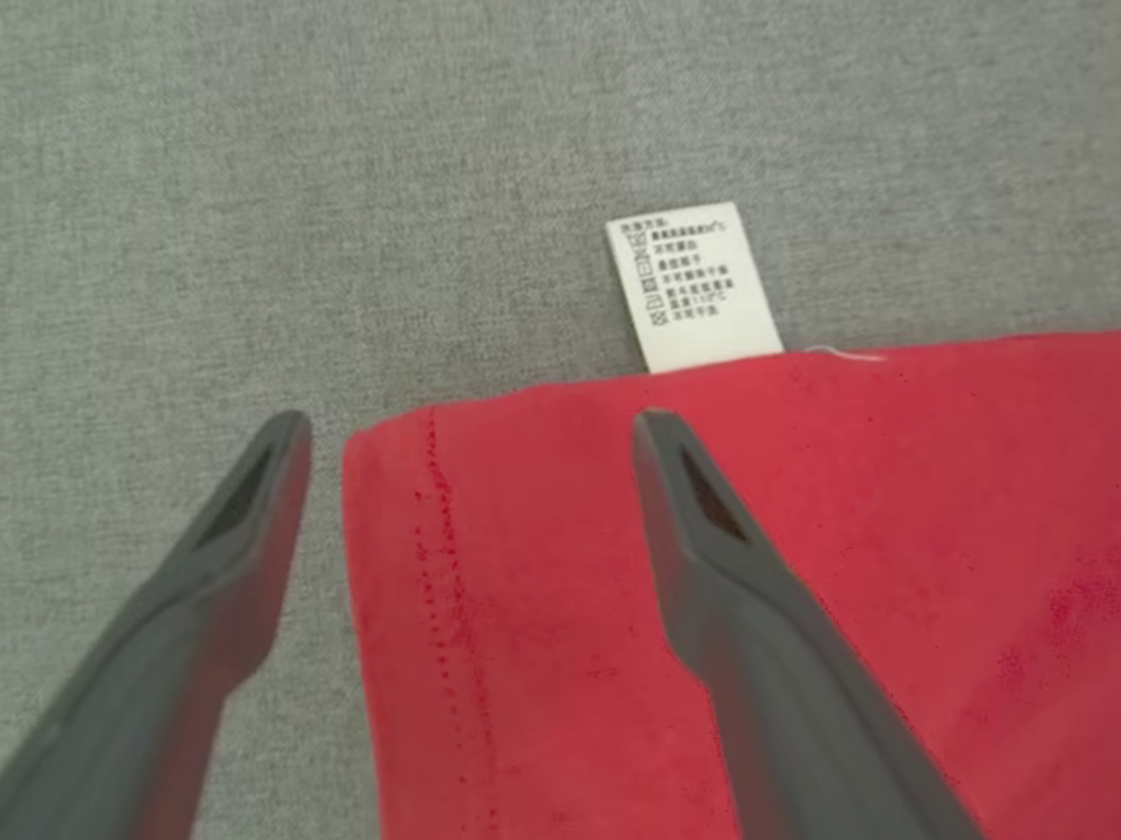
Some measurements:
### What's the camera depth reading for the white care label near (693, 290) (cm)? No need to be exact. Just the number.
14

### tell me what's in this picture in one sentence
a gripper's two dark grey fingers are positioned over the corner of a red cloth item with a white printed tag, lying on a grey fabric surface.

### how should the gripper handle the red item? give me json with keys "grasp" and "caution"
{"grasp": "pinch a fold of the cloth near its edge and lift slowly", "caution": "it's soft and floppy, so avoid pulling on the tag or the loose thread"}

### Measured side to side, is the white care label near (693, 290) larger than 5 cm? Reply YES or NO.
NO

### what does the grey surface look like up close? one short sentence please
it has a fine, slightly mottled woven texture.

